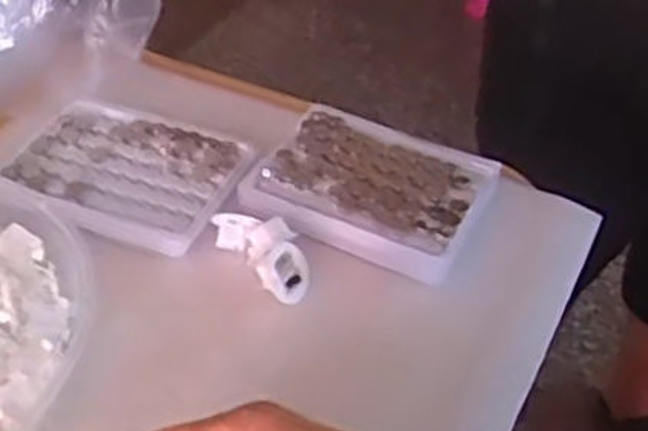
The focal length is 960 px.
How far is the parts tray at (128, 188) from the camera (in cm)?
57.5
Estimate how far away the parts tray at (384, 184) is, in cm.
57.0
